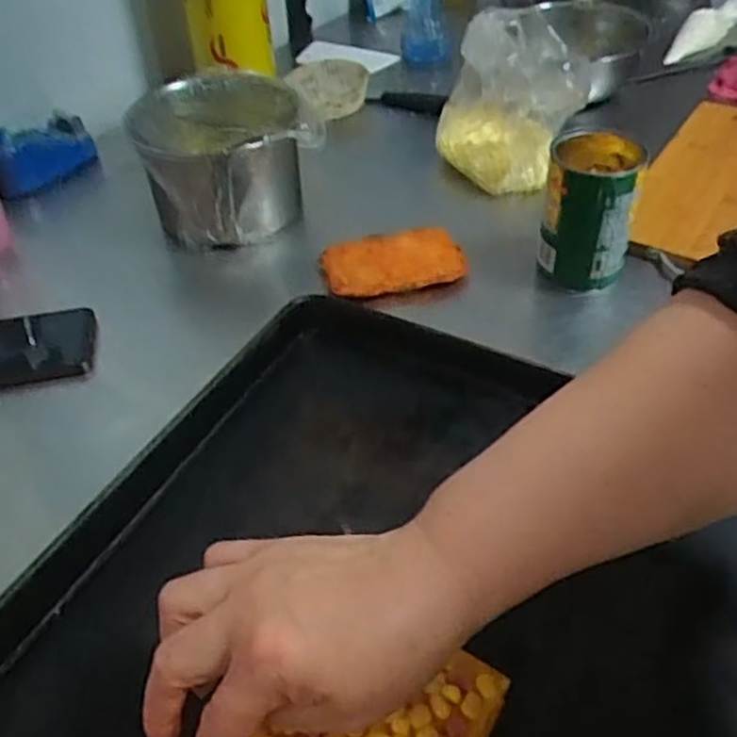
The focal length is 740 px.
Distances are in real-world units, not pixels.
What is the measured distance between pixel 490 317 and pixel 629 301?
11.5 centimetres

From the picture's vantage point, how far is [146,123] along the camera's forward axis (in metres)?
0.632

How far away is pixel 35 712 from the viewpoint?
390mm

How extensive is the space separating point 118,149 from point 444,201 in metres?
0.369

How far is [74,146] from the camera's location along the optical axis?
0.799 m

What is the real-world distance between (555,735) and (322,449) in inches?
8.91

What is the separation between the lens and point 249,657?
0.279 m

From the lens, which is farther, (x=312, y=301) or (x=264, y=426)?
(x=312, y=301)

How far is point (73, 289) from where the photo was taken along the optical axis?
846 mm

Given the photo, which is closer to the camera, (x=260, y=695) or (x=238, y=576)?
(x=260, y=695)

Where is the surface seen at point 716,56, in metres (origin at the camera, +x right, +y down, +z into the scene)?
(0.446, -0.400, 0.952)

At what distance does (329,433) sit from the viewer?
1.704ft

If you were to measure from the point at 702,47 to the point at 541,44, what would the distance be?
1.085 feet

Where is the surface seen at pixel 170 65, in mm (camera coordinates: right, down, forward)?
(-251, -384, 941)

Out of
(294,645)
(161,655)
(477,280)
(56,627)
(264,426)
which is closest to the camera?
(294,645)

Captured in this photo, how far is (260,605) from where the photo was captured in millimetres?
288

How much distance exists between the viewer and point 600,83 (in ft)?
2.677

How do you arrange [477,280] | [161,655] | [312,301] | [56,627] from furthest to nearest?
1. [477,280]
2. [312,301]
3. [56,627]
4. [161,655]

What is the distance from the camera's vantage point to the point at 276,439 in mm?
513

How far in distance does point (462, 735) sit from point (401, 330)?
307mm

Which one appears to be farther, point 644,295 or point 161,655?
point 644,295

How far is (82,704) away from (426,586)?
0.737ft

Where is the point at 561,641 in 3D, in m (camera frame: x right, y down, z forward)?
(0.106, 0.150, 0.408)
